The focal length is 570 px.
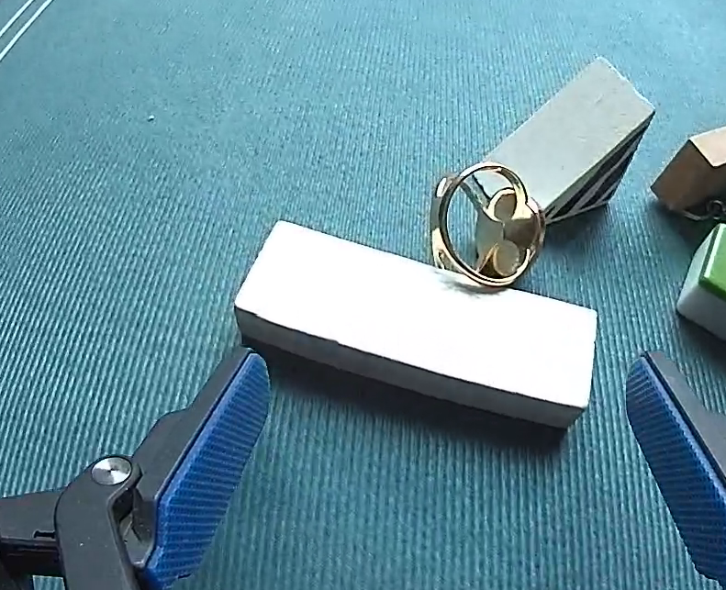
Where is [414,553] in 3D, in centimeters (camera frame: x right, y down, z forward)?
(1.0, 6.1, 12.3)

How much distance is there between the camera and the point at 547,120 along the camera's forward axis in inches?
6.69

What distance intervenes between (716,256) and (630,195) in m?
0.047

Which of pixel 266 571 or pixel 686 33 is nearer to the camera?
pixel 266 571

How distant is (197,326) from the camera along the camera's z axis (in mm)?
152

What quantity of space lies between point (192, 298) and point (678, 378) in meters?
0.125

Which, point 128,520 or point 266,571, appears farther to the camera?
point 266,571

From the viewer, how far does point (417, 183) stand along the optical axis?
0.599 ft

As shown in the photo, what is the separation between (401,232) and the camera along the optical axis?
0.172 meters

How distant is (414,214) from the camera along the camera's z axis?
0.176m

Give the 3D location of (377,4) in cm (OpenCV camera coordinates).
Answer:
(0.4, -13.8, 24.5)

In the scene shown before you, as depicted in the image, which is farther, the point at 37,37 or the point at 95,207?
the point at 37,37

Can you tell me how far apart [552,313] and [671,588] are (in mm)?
82

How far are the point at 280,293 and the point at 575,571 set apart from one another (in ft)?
0.329

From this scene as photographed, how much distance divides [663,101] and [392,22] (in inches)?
5.16

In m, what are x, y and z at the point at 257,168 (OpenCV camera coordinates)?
(-0.036, -0.041, 0.184)

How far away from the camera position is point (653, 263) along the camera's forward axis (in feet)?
0.554

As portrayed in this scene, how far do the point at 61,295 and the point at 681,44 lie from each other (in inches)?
12.25

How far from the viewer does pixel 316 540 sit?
0.406 ft

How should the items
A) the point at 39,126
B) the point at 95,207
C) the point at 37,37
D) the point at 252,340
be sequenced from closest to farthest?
the point at 252,340
the point at 95,207
the point at 39,126
the point at 37,37

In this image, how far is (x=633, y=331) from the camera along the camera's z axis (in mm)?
156

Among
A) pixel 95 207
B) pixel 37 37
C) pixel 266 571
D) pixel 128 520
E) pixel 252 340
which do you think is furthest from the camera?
pixel 37 37

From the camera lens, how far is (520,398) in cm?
13.1
